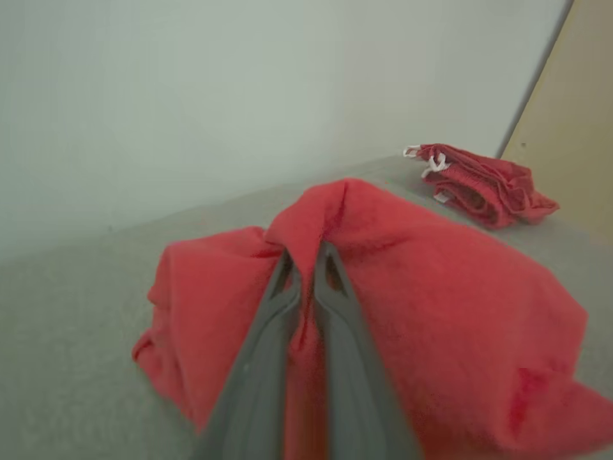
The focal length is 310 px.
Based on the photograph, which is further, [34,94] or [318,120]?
[318,120]

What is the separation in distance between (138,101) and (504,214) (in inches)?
18.01

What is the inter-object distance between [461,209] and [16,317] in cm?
43.6

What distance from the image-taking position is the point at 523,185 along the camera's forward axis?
0.348 metres

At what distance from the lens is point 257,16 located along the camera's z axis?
1.395ft

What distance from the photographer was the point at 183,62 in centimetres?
39.4

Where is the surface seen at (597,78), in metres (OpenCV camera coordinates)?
(0.853, -0.446, 0.873)

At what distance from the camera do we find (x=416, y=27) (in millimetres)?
623

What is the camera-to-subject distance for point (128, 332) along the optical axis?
0.600 feet

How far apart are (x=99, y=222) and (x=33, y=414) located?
0.335 meters

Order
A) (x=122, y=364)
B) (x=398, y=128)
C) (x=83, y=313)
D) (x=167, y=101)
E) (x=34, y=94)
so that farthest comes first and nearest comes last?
(x=398, y=128) → (x=167, y=101) → (x=34, y=94) → (x=83, y=313) → (x=122, y=364)

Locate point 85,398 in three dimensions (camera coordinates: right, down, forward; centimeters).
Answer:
(-11.2, 8.6, 14.7)

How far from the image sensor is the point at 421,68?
687 mm

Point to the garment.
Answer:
[437, 300]

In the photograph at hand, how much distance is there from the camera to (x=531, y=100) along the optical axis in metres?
1.064

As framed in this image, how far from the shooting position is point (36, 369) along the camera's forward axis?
0.156 m

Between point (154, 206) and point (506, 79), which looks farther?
point (506, 79)

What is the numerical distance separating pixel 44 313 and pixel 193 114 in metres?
0.327
